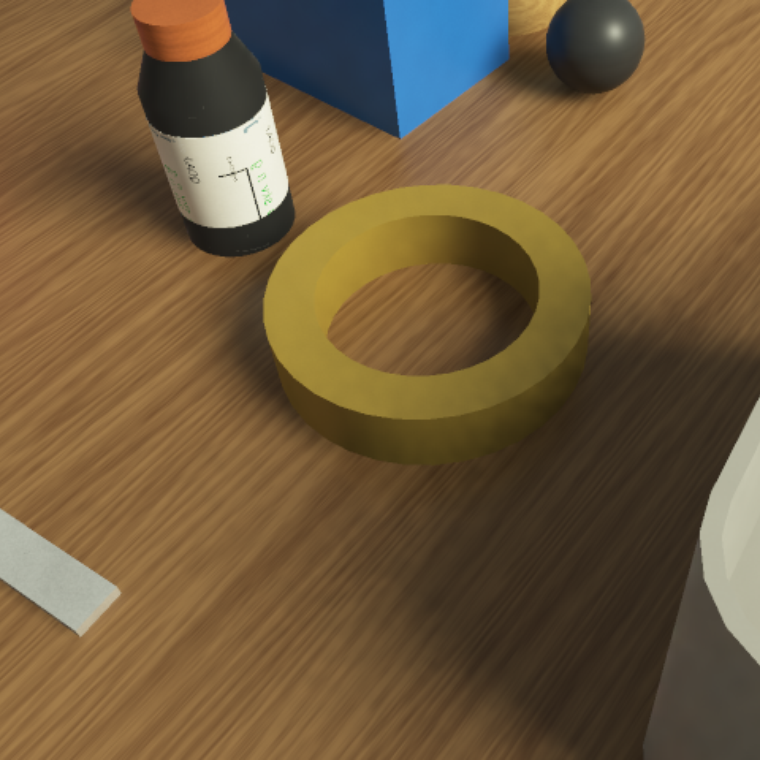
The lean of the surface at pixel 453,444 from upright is 0°.
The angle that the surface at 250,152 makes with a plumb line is 0°.
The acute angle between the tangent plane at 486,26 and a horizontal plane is 90°.
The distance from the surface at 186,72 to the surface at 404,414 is 13.7 cm.
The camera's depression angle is 50°.
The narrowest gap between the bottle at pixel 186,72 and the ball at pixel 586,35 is 12.7 cm.
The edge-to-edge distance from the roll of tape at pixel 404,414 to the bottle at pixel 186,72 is 2.7 cm.
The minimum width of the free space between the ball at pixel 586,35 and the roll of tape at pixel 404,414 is 9.0 cm.
